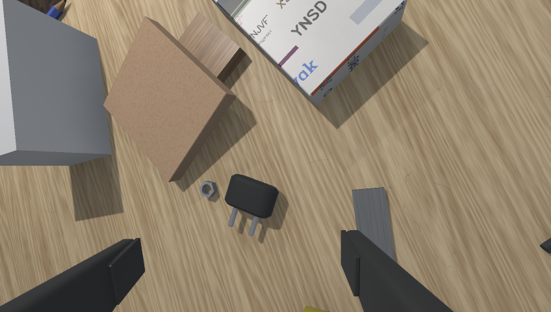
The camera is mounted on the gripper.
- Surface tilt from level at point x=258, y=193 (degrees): 0
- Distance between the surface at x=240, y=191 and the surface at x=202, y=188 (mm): 45
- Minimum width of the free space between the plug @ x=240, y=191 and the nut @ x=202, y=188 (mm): 14
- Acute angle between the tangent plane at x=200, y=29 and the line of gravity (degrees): 90
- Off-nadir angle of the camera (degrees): 18
